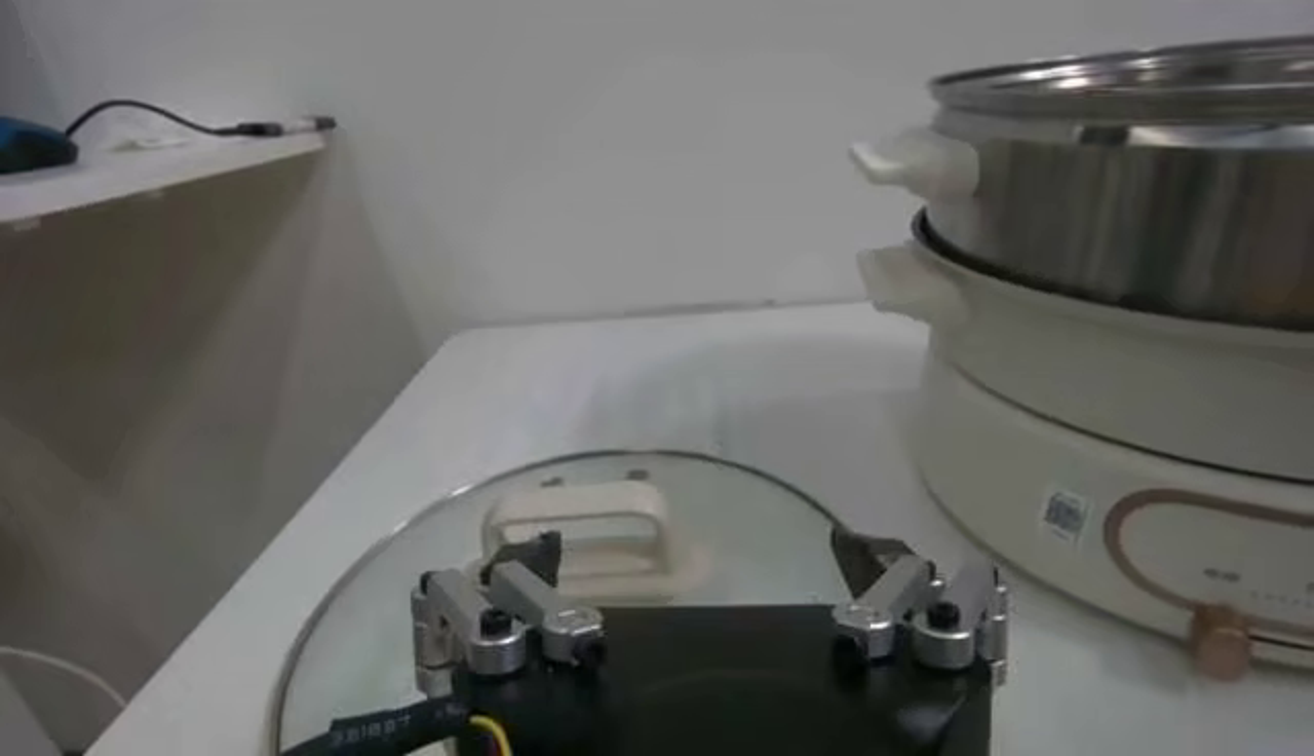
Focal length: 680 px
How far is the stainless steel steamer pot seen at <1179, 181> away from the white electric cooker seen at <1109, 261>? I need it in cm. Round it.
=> 3
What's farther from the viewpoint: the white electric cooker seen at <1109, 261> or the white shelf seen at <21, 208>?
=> white shelf
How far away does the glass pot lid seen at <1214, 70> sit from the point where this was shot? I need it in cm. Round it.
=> 39
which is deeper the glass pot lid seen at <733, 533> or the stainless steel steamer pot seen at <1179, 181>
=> glass pot lid
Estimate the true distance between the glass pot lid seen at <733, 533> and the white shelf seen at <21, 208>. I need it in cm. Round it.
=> 43
